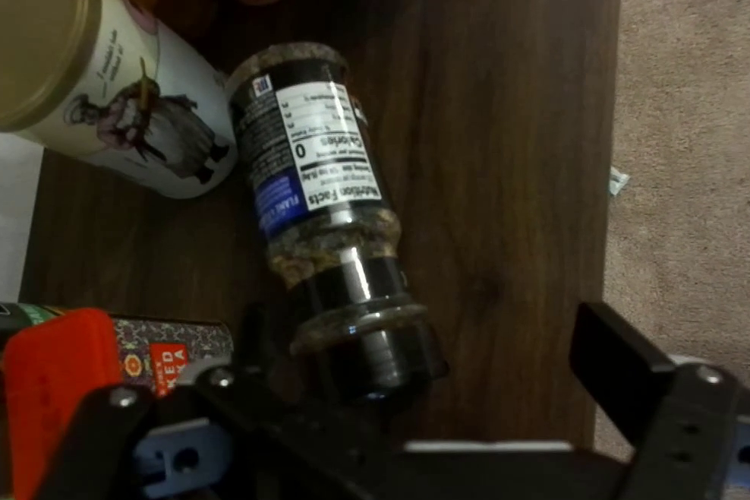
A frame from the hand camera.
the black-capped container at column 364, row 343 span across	45 millimetres.
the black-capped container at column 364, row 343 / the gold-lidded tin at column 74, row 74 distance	127 millimetres.
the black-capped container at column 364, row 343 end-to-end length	131 millimetres.
